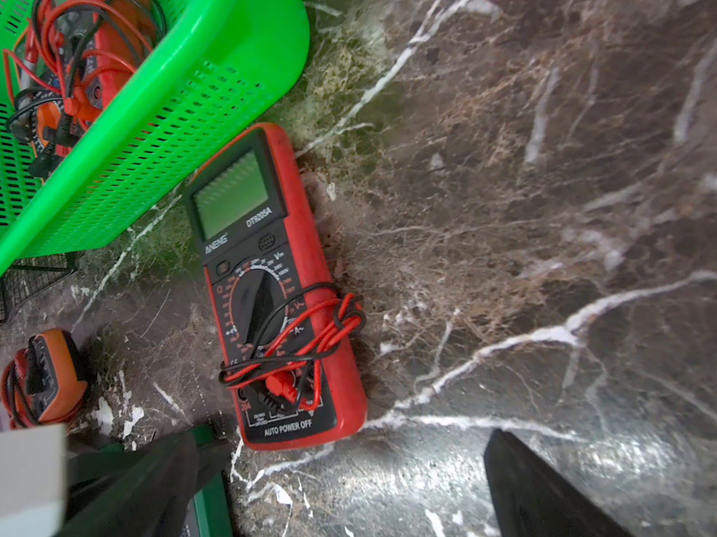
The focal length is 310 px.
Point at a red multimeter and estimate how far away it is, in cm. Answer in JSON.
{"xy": [278, 295], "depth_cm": 18.5}
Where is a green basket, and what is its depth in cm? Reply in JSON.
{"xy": [170, 142], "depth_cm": 20.6}
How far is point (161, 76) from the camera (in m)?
0.13
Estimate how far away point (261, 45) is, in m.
0.17
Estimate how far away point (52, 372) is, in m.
0.31
